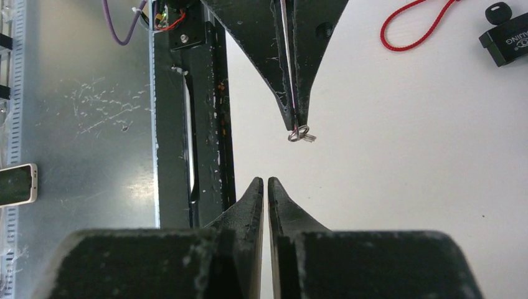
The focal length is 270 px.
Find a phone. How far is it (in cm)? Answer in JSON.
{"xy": [18, 177], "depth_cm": 54.8}
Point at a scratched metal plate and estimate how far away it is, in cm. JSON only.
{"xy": [86, 128], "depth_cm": 52.8}
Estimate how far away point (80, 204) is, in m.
0.510
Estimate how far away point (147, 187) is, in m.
0.472
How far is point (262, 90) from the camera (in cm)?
44.1
